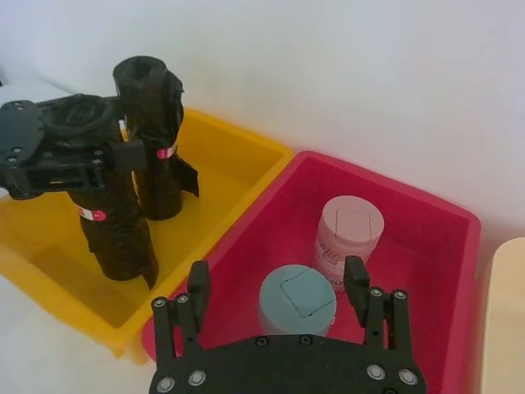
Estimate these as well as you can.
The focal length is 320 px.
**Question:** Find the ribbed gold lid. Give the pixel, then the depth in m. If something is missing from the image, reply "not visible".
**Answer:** not visible

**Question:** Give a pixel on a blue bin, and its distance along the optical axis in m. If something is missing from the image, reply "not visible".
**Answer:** not visible

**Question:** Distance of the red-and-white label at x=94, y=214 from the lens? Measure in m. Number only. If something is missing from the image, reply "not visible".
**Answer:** 0.235

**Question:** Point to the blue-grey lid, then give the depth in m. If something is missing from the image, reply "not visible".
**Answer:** x=297, y=297, 0.204 m

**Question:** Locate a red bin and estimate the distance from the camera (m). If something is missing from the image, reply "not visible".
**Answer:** x=426, y=245, 0.315 m

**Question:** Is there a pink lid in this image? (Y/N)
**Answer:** Y

